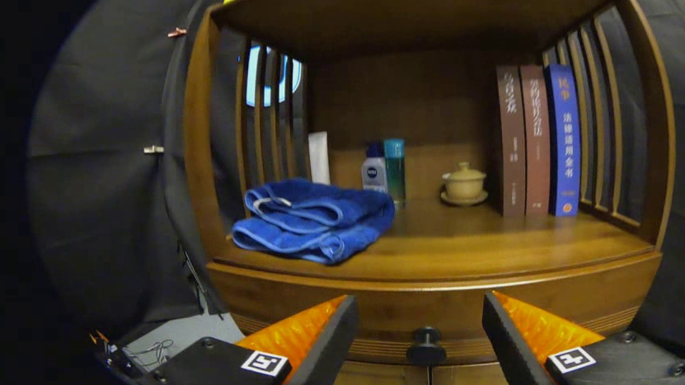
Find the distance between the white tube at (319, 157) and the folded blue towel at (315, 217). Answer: ~25.0 centimeters
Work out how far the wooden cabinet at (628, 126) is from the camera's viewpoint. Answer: Estimated at 45.0 centimeters.
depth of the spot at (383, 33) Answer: Approximately 40.3 centimeters.
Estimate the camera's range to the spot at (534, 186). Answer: 32.6 centimeters from the camera.
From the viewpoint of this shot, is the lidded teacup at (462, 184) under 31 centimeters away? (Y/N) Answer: N.
